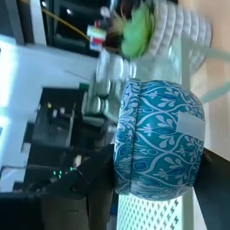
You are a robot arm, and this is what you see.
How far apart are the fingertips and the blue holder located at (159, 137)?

approx 0.030 m

